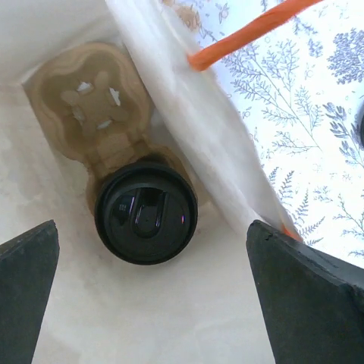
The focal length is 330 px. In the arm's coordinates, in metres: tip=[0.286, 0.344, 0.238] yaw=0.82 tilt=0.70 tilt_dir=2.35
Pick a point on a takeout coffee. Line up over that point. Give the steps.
Takeout coffee: at (146, 222)
Going straight down, the gripper lands at: (149, 183)
Error right in the image ≈ -0.003 m
Error up in the image ≈ -0.034 m
Image right, in the arm's axes = (cos(yaw), sin(yaw)) = (cos(0.82), sin(0.82)) = (0.682, 0.731)
Image up, in the arm's axes = (-sin(yaw), cos(yaw)) = (-0.731, 0.682)
Move = error right × image right + error up × image up = -0.003 × (0.682, 0.731) + (-0.034) × (-0.731, 0.682) = (0.023, -0.025) m
New position = tip + move = (0.286, 0.344) + (0.023, -0.025) = (0.309, 0.319) m
Distance to move = √(0.023² + (-0.025)²) = 0.034 m
Lined up before the move (within 0.02 m)? 0.034 ≥ 0.02, so no
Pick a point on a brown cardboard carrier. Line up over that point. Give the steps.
Brown cardboard carrier: at (91, 99)
Going straight down, the gripper lands at: (149, 183)
Error right in the image ≈ -0.058 m
Error up in the image ≈ 0.074 m
Image right, in the arm's axes = (cos(yaw), sin(yaw)) = (cos(0.82), sin(0.82)) = (0.682, 0.731)
Image up, in the arm's axes = (-sin(yaw), cos(yaw)) = (-0.731, 0.682)
Move = error right × image right + error up × image up = -0.058 × (0.682, 0.731) + 0.074 × (-0.731, 0.682) = (-0.094, 0.008) m
New position = tip + move = (0.286, 0.344) + (-0.094, 0.008) = (0.192, 0.352) m
Distance to move = √((-0.094)² + 0.008²) = 0.094 m
Lined up before the move (within 0.02 m)? 0.094 ≥ 0.02, so no
